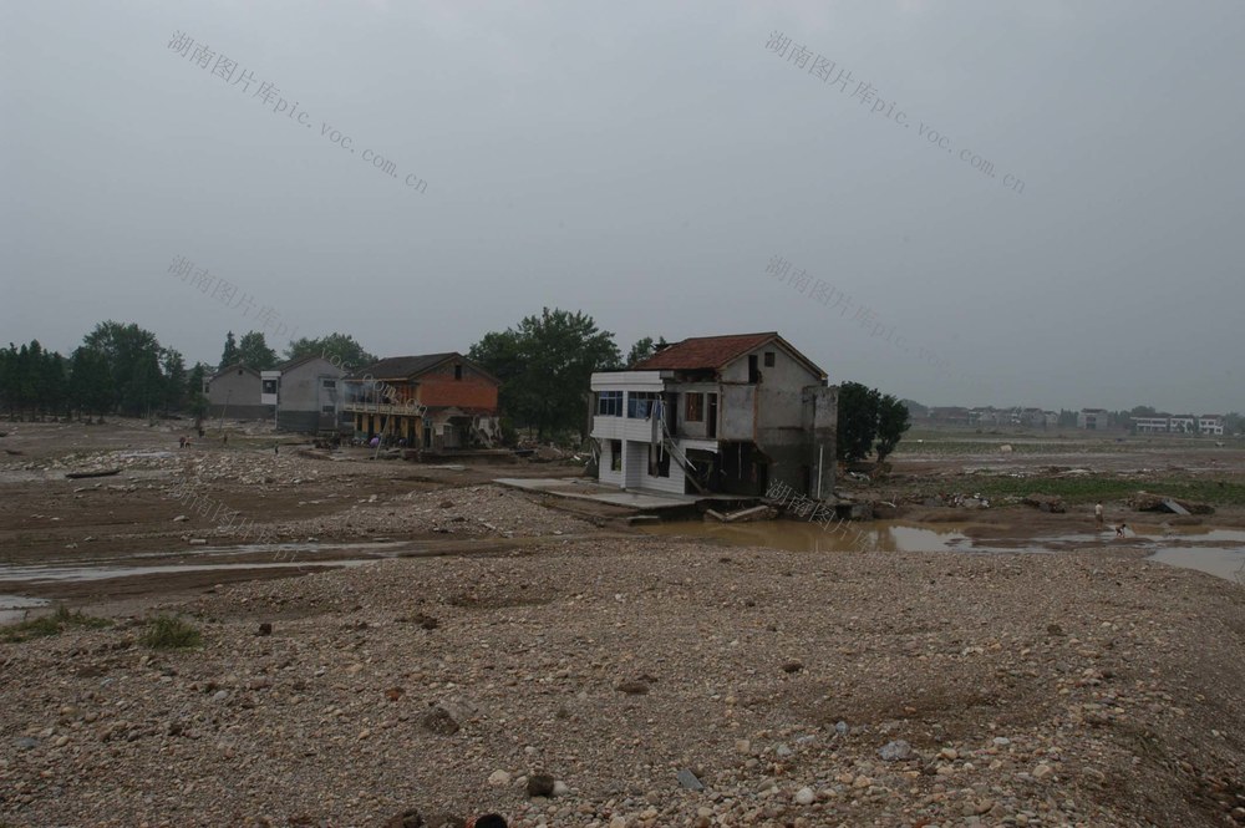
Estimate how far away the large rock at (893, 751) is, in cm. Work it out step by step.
Endpoints: (877, 751), (912, 749)
Physical span ≈ 30.5 cm
Span in pixels = sqrt((912 - 877)^2 + (751 - 749)^2) = 35 px
Focal length ≈ 870 px
Depth = focal length * physical span / span in pixels = 870 * 30.5 / 35 = 758.1 cm
